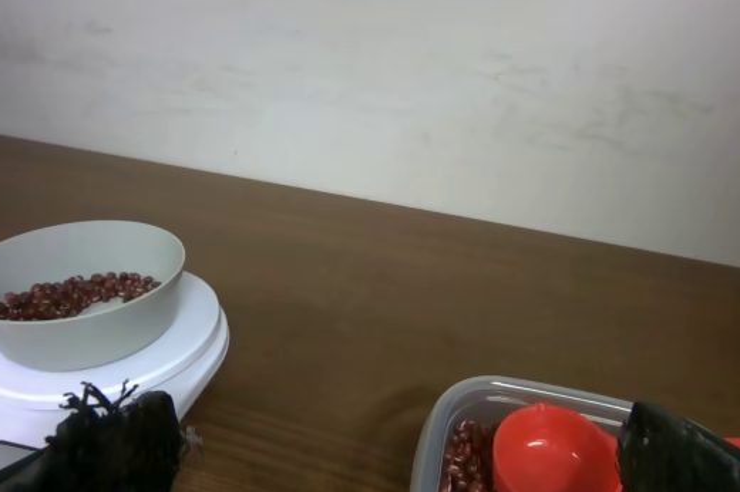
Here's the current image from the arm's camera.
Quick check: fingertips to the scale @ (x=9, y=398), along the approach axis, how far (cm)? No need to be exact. 13
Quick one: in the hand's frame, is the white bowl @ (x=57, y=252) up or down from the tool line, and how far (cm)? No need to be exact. down by 6
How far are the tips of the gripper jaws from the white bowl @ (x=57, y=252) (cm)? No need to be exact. 33
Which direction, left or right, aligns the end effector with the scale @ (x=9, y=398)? left
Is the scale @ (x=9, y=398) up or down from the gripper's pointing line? down
